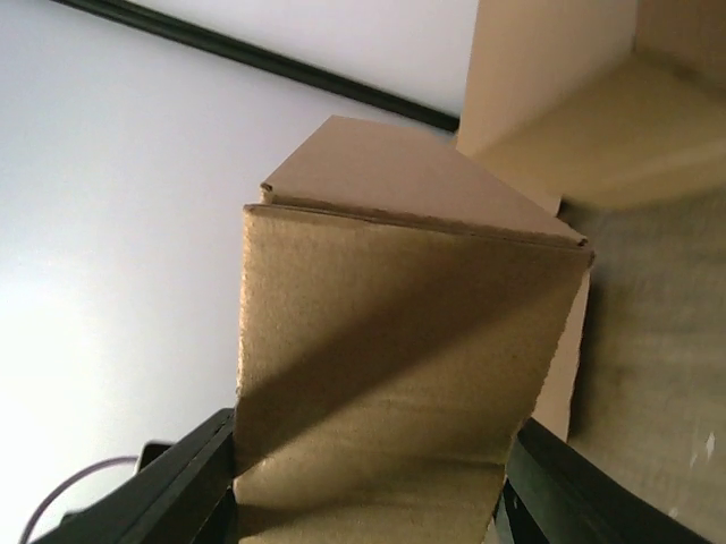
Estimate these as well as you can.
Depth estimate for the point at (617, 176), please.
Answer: 37.0 centimetres
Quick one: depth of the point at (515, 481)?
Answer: 8.1 centimetres
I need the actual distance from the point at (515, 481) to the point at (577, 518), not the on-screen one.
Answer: 2.1 centimetres
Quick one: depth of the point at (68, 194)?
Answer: 69.1 centimetres
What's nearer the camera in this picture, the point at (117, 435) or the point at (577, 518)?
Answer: The point at (577, 518)
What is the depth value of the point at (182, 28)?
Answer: 73.3 centimetres
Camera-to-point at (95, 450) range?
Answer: 69.7 centimetres
